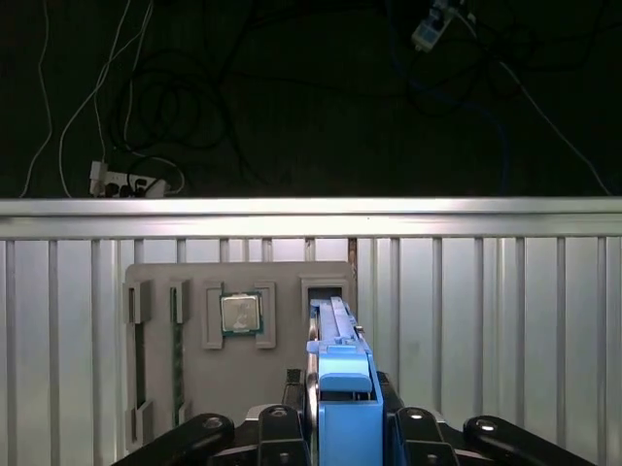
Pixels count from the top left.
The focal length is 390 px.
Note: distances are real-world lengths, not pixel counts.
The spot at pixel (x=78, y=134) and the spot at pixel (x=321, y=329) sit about 129.2 centimetres from each other.
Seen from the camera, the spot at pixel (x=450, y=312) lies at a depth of 36.1 centimetres.
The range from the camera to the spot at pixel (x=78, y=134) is 119.1 centimetres.
